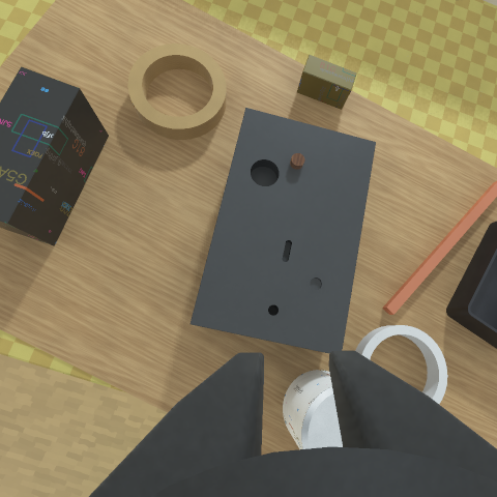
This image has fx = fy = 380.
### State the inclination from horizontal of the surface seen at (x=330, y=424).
0°

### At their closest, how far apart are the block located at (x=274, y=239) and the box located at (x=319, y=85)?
7.2 cm

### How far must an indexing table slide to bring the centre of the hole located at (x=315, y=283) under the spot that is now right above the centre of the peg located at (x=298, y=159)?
11.8 cm

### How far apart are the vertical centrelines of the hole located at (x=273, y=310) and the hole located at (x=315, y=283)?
4.6 cm

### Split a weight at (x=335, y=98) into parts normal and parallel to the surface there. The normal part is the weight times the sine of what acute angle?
0°

